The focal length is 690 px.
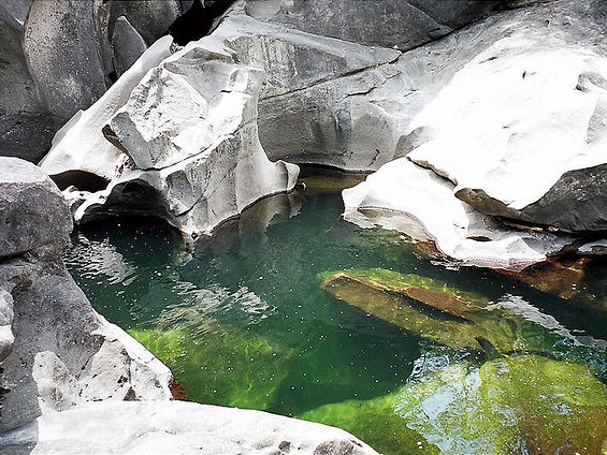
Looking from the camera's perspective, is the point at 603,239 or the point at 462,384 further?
the point at 603,239

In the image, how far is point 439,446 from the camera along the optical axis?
4.19 m

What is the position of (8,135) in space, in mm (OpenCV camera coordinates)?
(-4146, -1289, 9717)

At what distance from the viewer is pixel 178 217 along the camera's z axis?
7846 millimetres

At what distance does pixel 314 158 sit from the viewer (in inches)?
393

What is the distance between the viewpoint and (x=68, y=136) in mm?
8928

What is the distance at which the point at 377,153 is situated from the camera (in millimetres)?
9470

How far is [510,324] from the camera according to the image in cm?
575

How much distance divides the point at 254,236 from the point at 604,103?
12.9ft

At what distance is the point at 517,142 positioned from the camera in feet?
23.1

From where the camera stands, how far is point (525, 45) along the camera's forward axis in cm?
857

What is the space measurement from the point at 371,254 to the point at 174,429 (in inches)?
177

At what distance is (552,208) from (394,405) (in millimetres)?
3029

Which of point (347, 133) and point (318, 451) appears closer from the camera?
point (318, 451)

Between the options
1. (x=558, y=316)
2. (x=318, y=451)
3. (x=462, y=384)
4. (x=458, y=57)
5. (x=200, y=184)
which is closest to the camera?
(x=318, y=451)

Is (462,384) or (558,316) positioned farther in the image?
(558,316)

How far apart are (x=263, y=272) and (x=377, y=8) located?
4656 mm

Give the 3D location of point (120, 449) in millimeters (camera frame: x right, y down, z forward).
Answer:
(-711, 864, 2693)

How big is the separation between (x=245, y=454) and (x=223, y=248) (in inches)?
197

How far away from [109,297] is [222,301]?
1092 millimetres

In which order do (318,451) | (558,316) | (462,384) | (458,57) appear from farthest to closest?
(458,57) → (558,316) → (462,384) → (318,451)

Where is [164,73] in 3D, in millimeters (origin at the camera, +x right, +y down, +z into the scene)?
(-1639, -1823, 8176)

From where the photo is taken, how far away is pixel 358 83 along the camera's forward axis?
31.4 ft
